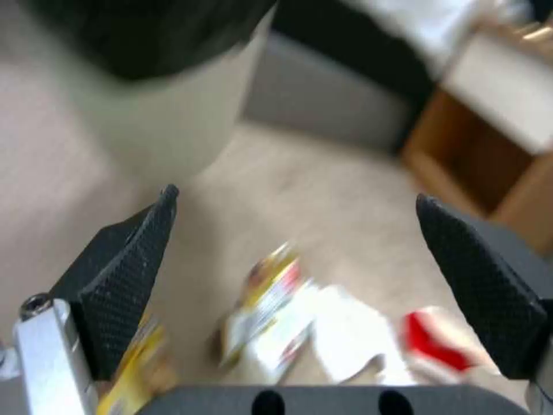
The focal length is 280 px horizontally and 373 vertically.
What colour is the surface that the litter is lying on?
Beige

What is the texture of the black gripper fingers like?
The black fingers have a fine, bumpy textured surface.

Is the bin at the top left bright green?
No, it's whitish.

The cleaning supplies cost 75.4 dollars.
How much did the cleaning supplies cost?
75.4 dollars

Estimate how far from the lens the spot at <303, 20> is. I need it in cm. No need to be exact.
71

